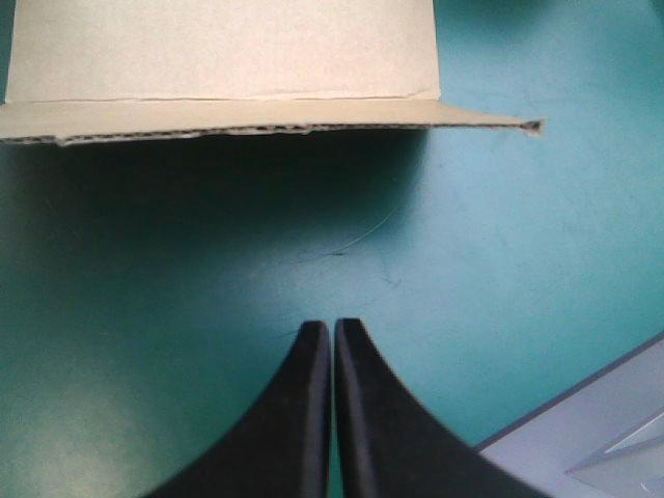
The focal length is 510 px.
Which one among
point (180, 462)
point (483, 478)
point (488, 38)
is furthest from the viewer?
point (488, 38)

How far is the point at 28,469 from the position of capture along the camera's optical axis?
0.18 metres

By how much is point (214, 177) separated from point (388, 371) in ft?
0.44

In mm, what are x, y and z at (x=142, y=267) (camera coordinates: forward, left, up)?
(195, 70, -17)

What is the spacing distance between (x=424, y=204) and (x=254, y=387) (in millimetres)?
96

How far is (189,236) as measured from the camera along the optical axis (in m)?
0.20

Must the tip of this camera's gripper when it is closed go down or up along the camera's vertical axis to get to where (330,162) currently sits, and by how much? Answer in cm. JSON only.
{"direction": "up", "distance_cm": 5.6}

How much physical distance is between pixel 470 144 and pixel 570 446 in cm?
12.0

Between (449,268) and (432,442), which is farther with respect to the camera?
(449,268)

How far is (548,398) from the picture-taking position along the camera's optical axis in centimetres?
19.2

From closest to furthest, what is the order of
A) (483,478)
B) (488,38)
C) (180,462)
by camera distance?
(483,478), (180,462), (488,38)

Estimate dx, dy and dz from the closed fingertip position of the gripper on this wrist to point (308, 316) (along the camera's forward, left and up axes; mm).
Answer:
(74, 9, -4)

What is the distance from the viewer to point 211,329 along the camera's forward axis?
0.19 meters

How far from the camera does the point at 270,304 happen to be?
19.4 centimetres

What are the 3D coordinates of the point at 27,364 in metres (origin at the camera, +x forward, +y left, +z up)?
(0.186, 0.108, -0.051)

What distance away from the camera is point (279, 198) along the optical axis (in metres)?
0.20

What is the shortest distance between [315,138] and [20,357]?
0.14 meters

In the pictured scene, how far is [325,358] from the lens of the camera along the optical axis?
3.84 inches

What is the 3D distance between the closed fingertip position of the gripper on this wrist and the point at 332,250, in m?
0.08

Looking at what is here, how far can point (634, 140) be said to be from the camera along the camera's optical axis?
0.710ft

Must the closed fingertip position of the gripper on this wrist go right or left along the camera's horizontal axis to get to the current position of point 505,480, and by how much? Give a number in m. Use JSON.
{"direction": "right", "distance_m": 0.019}

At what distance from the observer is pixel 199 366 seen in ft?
0.62

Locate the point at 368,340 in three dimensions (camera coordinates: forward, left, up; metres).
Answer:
(0.104, -0.008, -0.024)

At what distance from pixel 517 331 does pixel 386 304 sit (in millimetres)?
51

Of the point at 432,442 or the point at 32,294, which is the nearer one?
the point at 432,442

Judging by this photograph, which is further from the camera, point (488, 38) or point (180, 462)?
point (488, 38)
